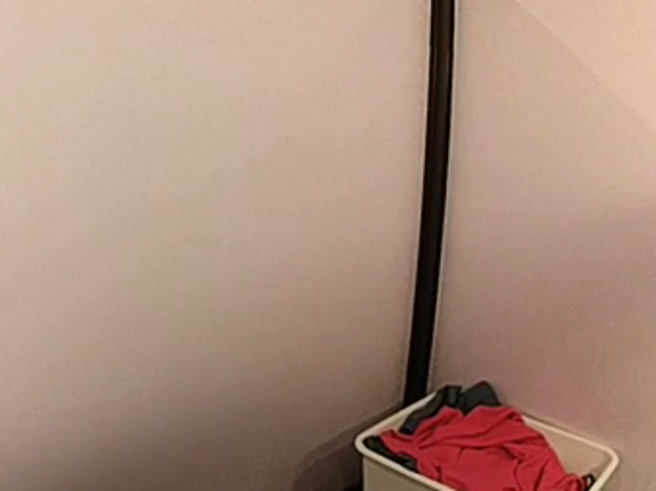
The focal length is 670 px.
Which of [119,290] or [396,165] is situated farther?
[396,165]

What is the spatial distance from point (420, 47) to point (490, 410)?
603 mm

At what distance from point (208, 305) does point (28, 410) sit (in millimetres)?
267

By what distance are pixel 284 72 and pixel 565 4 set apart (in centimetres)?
43.9

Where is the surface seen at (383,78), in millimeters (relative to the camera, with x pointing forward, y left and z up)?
(1000, -87, 255)

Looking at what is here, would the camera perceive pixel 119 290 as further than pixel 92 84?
Yes

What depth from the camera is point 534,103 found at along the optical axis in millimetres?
984

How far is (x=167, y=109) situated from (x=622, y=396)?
76.5 cm

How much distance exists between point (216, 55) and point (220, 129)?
0.300ft

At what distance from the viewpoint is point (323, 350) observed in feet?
3.329

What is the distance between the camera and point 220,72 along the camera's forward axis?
78.6cm

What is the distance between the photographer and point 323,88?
915 mm

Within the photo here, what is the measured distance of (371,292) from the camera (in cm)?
107.6

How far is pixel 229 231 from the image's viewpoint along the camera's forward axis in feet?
2.765

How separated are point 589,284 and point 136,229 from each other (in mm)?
657

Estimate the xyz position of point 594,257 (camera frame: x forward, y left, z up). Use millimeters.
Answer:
(947, -401, -14)

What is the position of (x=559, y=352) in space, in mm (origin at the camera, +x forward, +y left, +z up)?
(1007, -370, -165)

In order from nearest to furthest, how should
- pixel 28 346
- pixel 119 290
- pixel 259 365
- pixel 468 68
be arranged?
pixel 28 346
pixel 119 290
pixel 259 365
pixel 468 68

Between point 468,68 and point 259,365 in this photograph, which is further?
point 468,68

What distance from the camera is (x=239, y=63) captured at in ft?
2.646

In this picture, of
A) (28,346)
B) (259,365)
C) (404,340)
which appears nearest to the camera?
(28,346)

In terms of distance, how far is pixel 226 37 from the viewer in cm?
78.2

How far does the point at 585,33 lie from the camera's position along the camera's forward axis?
0.901m
